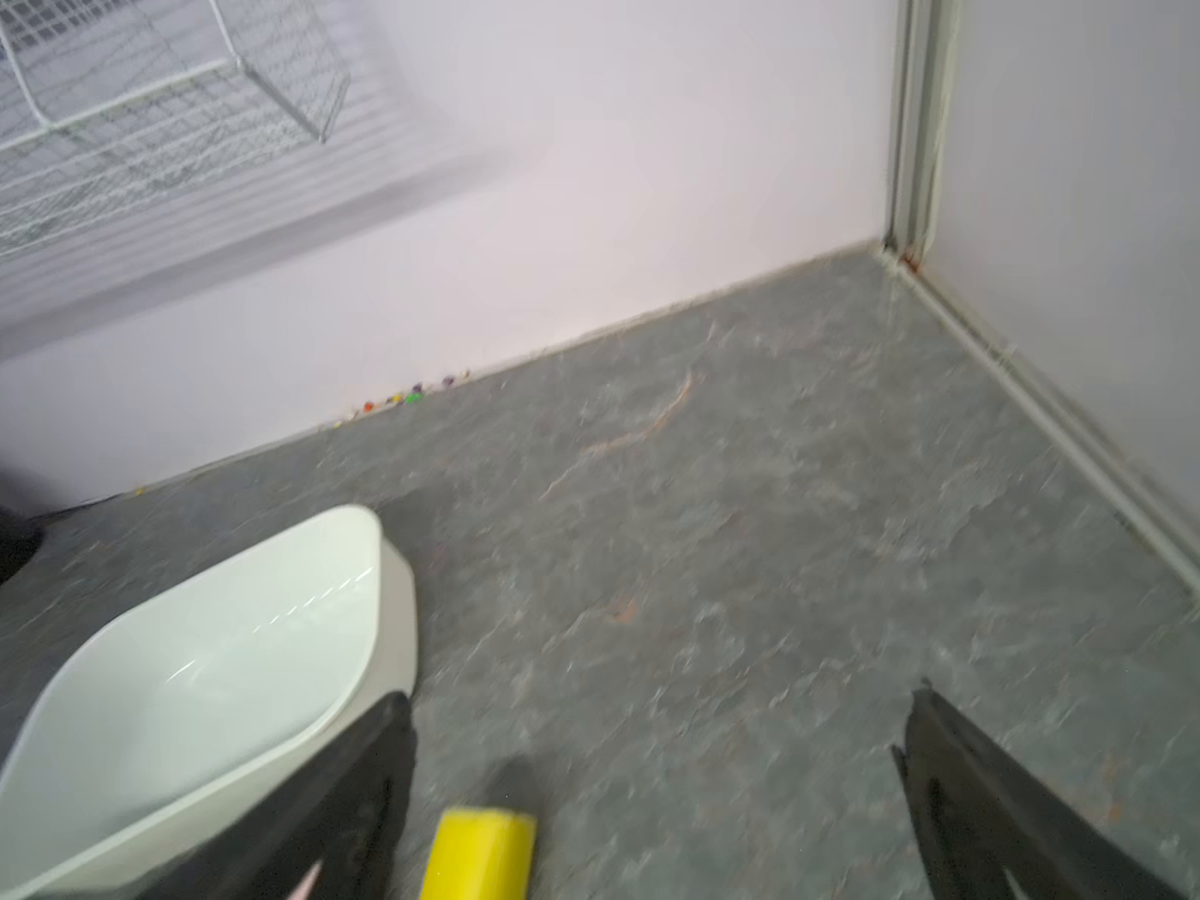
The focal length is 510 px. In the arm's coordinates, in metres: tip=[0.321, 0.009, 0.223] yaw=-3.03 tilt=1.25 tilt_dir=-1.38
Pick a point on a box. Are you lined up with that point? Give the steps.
Box: pixel (397, 609)
Going straight down, the gripper lands at: (759, 875)
Offset right in the picture ≈ -0.223 m
Offset up in the picture ≈ 0.132 m
Picture right, in the arm's axes = (cos(yaw), sin(yaw)) = (cos(-3.03), sin(-3.03)) = (-0.994, -0.111)
Picture up, in the arm's axes = (-sin(yaw), cos(yaw)) = (0.111, -0.994)
Move = offset right * picture right + offset up * picture up = -0.223 * (-0.994, -0.111) + 0.132 * (0.111, -0.994) = (0.236, -0.106) m
New position = tip + move = (0.321, 0.009) + (0.236, -0.106) = (0.557, -0.097) m
Distance to move = sqrt(0.236^2 + (-0.106)^2) = 0.259 m
Lined up (within 0.02 m)? 0.259 >= 0.02, so no
